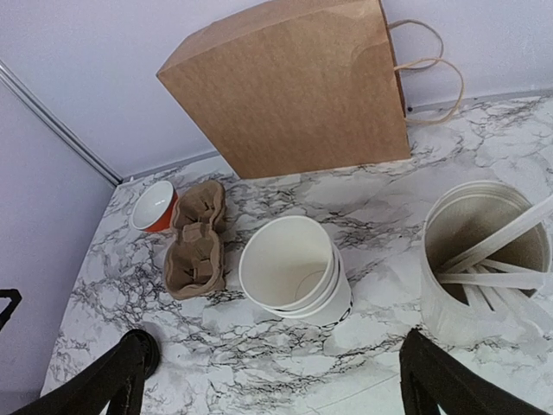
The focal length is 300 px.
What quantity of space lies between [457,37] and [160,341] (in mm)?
694

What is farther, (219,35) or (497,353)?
(219,35)

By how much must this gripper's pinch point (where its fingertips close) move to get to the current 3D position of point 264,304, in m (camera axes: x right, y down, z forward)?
(-0.005, 0.034, 0.155)

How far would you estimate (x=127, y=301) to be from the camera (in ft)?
1.73

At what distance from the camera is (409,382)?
84mm

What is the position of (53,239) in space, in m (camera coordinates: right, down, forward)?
(-0.597, 0.096, 0.671)

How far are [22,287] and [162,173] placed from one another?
0.49 meters

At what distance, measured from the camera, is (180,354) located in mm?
407

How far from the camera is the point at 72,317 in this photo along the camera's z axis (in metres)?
0.59

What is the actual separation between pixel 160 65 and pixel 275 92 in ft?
0.96

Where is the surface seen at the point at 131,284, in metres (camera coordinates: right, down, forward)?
(-0.280, 0.162, 0.548)

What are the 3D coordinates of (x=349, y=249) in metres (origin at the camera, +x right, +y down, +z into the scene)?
(0.107, 0.059, 0.387)

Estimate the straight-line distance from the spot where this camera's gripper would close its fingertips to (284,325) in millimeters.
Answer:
292

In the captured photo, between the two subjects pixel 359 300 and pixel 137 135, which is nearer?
pixel 359 300

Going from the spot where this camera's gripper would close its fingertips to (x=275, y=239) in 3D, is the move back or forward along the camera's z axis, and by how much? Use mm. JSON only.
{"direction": "forward", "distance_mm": 196}

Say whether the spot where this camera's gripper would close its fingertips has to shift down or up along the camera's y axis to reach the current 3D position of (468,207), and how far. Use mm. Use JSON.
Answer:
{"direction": "up", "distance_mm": 49}

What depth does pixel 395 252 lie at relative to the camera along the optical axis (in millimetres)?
353

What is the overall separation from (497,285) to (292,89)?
31.1cm

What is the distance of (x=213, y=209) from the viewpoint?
540mm

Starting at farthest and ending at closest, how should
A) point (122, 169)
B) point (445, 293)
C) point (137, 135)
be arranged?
point (122, 169), point (137, 135), point (445, 293)

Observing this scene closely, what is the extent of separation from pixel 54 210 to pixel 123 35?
522 millimetres

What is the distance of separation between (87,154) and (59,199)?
167 millimetres

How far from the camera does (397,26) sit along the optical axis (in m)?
0.38

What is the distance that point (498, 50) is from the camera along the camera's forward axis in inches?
13.67

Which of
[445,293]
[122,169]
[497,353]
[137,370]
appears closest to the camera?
[137,370]

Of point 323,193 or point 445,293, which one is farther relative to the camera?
point 323,193

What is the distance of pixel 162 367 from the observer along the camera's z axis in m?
0.41
